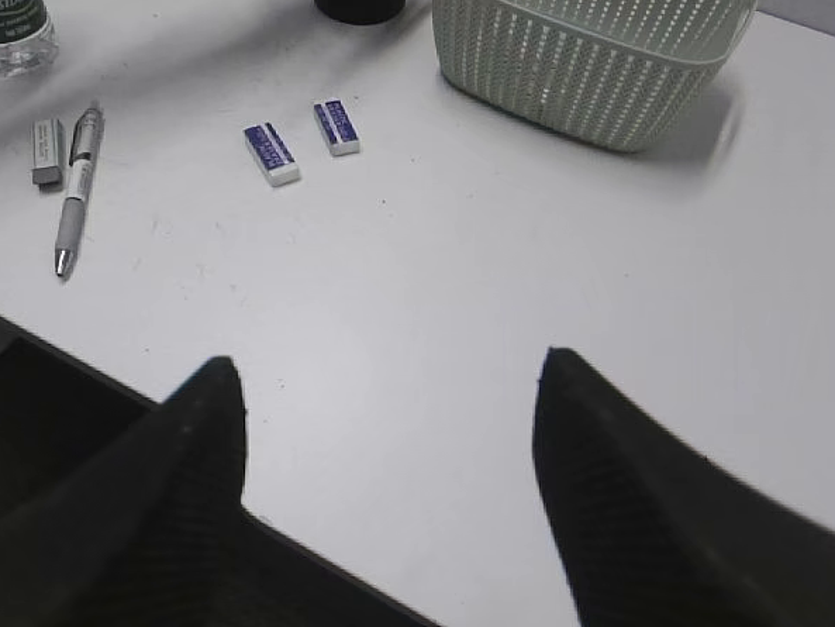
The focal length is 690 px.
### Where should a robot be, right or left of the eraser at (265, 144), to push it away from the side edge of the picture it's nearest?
left

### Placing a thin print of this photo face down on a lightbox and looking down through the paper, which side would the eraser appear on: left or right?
right

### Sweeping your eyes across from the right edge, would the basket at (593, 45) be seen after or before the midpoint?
before

